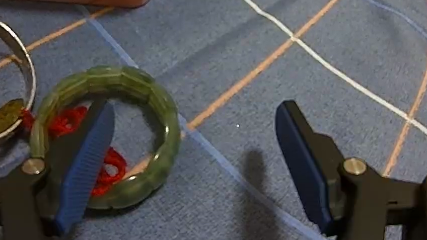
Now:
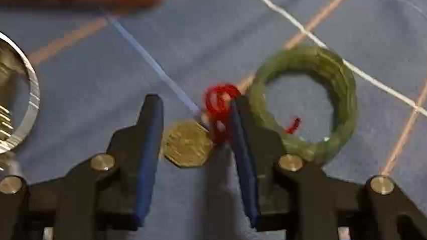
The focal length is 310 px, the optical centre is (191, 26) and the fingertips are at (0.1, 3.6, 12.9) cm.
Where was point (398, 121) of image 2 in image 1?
[391, 132]
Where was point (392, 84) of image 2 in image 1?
[383, 94]
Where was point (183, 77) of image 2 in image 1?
[166, 82]
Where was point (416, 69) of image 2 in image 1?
[407, 79]
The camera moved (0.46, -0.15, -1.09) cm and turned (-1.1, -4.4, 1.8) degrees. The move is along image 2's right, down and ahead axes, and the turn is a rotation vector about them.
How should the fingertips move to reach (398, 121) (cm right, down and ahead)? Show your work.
In image 1: (391, 132)
Lens distortion: large, but it has little effect on this depth
With the camera's turn undone = (391, 132) rotated by (1.1, 4.4, -1.8) degrees = (428, 124)
Shift in x = 428 - 398 = 30 px
Pixels from centre = 428 - 191 = 237 px
Depth = (focal length * move right - pixels from centre * move ahead) / shift = (310 * 0.46 - 237 * (-1.09)) / 30 = (142.6 - (-258.33)) / 30 = 400.93 / 30 = 13.4 cm
Right of the camera ≈ 11.2 cm
Down from the camera ≈ 5.1 cm
Offset = (right, down, depth) - fingertips = (11.2, 5.1, 13.4) - (0.1, 3.6, 12.9) = (11.1, 1.5, 0.5) cm
Between the fingers? no
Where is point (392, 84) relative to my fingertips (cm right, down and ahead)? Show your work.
In image 1: (383, 94)
Lens distortion: too large to triangulate
Depth by eye ≈ 15.9 cm
Right of the camera ≈ 12.4 cm
Down from the camera ≈ 3.6 cm
Offset = (right, down, depth) - fingertips = (12.4, 3.6, 15.9) - (0.1, 3.6, 12.9) = (12.3, 0.0, 3.0) cm
Between the fingers? no
